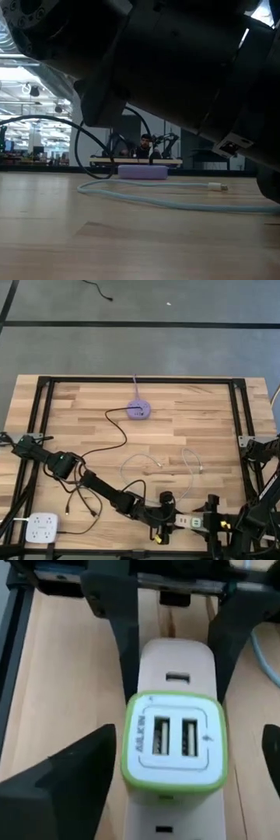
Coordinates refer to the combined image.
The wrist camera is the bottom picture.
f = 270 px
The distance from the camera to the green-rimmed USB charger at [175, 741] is 3.1 inches.
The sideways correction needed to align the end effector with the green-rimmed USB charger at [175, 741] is 0.3 inches to the left.
